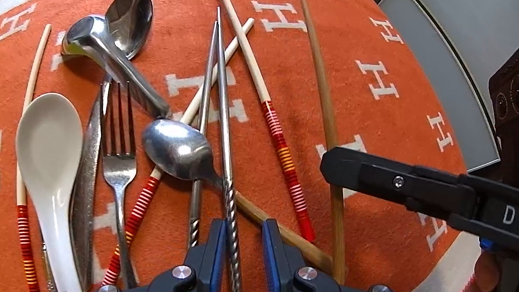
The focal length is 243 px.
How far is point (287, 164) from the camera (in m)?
0.146
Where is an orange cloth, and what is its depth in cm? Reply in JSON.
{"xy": [380, 29], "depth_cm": 24.1}
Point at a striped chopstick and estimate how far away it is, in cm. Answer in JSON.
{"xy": [138, 210], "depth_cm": 11.7}
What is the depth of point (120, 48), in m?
0.133
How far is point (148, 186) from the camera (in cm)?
12.2
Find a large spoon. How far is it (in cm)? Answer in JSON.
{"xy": [131, 21], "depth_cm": 13.3}
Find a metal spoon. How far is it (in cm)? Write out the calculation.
Location: (178, 150)
Endpoints: (177, 178), (189, 125)
Apparent size = √((189 − 177)² + (178 − 125)²) = 54 px
Actual size ≈ 2.8 cm
Distance from the camera = focal length × actual size ÷ apparent size = 243 × 2.8 ÷ 54 = 12.6 cm
